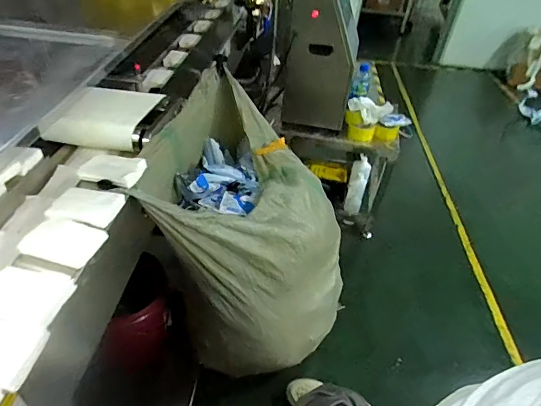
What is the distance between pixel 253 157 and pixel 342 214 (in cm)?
100.6

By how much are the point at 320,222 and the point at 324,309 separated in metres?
0.308

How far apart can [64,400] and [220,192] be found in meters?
0.768

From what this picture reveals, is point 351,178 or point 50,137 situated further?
point 351,178

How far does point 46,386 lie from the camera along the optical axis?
3.550ft

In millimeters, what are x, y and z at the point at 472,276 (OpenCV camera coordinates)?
(925, 341, 1883)

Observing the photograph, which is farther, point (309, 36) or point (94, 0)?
point (309, 36)

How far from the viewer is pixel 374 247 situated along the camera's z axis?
6.459 feet

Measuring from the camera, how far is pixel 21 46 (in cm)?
79.3

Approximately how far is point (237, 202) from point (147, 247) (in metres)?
0.464

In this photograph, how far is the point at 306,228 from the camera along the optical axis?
1.008 meters

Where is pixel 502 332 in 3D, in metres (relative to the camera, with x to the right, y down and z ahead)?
(0.921, 0.520, 1.629)

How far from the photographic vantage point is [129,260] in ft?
4.090

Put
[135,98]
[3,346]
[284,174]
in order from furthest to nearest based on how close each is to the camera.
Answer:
1. [284,174]
2. [135,98]
3. [3,346]

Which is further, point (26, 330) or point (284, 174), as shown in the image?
point (284, 174)

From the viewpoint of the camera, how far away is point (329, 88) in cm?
163.4

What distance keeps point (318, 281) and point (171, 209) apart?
0.539 m

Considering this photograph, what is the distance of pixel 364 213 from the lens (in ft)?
6.402

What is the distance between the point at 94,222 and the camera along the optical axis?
1.897 ft

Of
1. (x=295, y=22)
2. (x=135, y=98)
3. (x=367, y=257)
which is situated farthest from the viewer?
(x=367, y=257)

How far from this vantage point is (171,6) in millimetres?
881

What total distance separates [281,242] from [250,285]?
0.428ft

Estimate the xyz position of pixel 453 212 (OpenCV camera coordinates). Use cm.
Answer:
(95.6, 5.7, 216.6)
